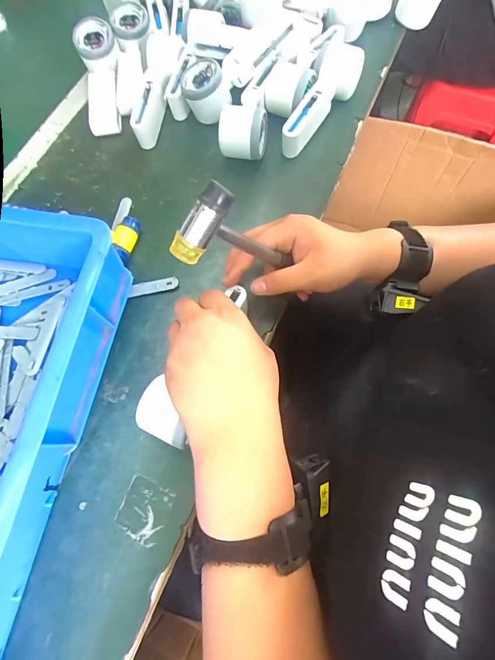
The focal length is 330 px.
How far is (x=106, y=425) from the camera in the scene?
1.141 feet

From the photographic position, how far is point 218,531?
0.212 metres

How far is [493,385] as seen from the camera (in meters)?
0.216

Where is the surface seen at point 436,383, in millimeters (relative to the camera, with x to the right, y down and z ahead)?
(156, 44, 270)

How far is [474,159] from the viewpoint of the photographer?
85.7cm

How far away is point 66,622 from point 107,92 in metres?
0.632

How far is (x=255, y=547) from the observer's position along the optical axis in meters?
0.206

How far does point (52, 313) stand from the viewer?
37.3cm

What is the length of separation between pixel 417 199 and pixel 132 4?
2.837ft

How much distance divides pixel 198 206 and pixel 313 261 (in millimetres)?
127

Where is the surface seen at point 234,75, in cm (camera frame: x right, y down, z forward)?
(-1.7, -34.2, 44.1)

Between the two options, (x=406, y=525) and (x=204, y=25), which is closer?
(x=406, y=525)

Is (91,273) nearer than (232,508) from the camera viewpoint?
No

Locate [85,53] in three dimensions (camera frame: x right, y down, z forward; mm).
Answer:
(-233, -398, 471)

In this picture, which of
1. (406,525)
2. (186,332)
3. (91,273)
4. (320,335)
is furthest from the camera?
(320,335)

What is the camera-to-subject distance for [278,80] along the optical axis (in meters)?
0.431

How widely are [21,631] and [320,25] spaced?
79.0cm

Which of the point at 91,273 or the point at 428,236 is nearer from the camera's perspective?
the point at 91,273

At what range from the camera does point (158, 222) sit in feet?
1.397

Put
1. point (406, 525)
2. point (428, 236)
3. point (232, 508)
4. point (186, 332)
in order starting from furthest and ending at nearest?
point (428, 236)
point (186, 332)
point (232, 508)
point (406, 525)

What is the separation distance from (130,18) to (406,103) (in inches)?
55.19

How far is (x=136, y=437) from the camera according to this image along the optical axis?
1.111 ft

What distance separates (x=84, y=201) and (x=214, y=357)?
0.339 meters
